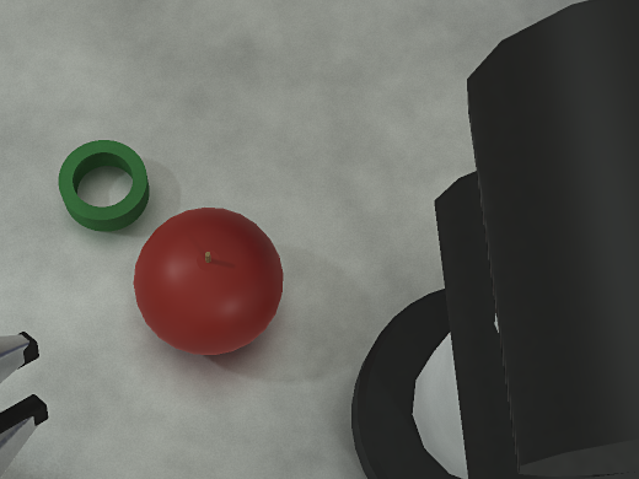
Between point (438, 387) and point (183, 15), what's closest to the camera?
point (438, 387)
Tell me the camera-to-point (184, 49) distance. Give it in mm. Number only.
628
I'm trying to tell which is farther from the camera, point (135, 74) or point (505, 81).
point (135, 74)
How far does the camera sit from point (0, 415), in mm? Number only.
412
